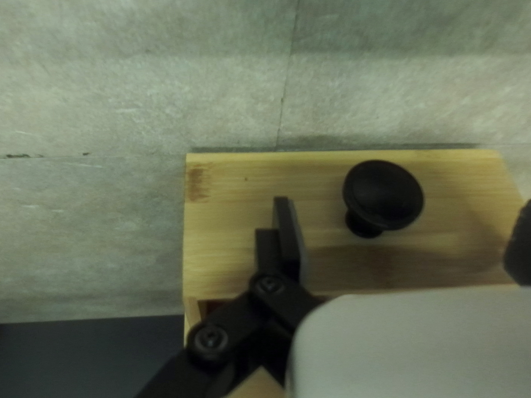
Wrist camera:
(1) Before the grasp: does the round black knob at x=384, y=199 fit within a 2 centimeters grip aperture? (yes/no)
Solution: no
